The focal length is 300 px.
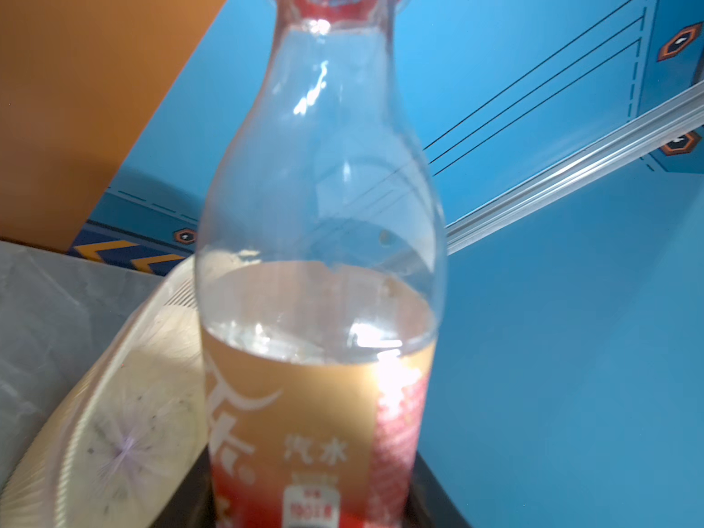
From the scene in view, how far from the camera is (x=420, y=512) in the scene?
0.068 metres

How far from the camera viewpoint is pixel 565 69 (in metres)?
0.435

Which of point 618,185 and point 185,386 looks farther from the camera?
point 618,185

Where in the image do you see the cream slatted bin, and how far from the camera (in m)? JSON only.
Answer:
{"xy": [97, 439], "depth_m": 0.352}

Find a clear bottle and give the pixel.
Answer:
(319,203)

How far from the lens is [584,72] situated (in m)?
0.449

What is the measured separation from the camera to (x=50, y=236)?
1.286ft

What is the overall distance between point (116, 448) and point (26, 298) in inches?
8.79

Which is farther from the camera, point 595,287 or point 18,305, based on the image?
point 595,287

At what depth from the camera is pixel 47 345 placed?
0.355 m

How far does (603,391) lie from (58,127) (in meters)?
0.816

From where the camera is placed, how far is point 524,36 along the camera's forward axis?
375mm

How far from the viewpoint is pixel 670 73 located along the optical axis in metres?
0.503

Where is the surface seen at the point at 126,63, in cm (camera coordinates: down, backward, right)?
(-17.8, -25.8, -21.4)

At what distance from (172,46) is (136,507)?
19.72 inches

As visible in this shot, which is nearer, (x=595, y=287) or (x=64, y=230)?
(x=64, y=230)

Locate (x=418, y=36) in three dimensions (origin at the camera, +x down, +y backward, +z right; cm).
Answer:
(-22.7, -33.4, 6.8)

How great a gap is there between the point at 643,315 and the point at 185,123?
708 millimetres

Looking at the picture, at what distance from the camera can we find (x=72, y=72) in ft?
0.816
